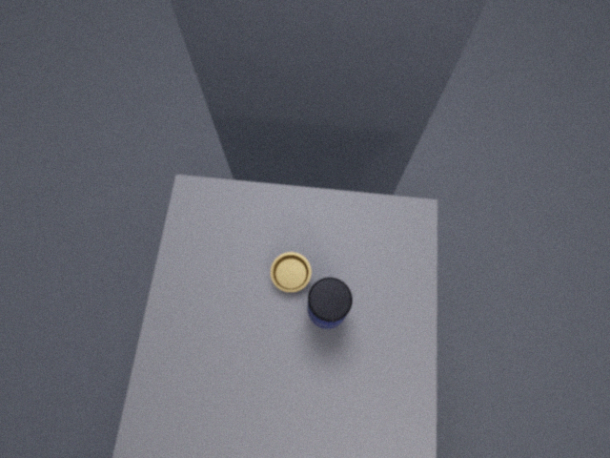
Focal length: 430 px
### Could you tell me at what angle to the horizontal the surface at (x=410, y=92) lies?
Approx. 90 degrees.

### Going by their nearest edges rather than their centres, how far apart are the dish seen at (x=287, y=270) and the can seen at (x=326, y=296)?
Approx. 2 centimetres.

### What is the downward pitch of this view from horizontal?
Approx. 71 degrees.

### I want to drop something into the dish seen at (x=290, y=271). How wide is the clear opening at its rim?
Approx. 7 centimetres.

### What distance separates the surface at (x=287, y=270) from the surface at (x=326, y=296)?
Approx. 14 centimetres.

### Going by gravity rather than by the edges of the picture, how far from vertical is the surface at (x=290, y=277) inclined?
Approx. 90 degrees.

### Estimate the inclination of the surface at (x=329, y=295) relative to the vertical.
Approx. 90 degrees.

